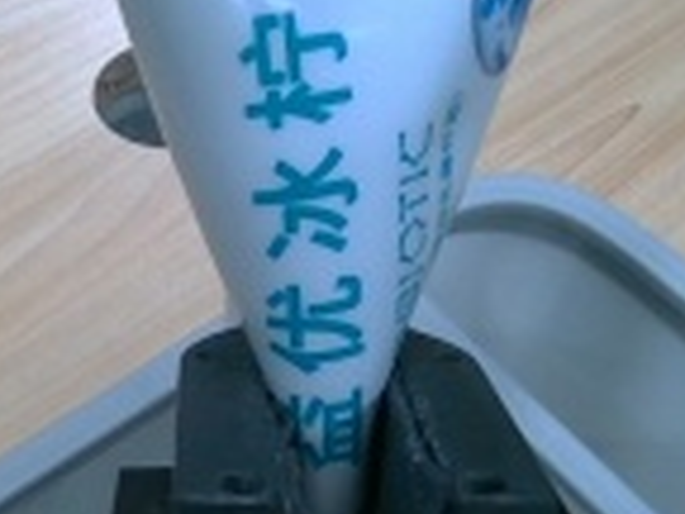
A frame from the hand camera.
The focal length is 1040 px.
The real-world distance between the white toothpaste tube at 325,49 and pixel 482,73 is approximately 14mm.
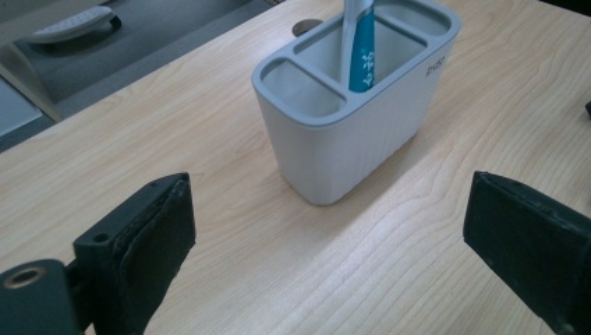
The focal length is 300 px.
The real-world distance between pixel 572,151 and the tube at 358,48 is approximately 229mm.
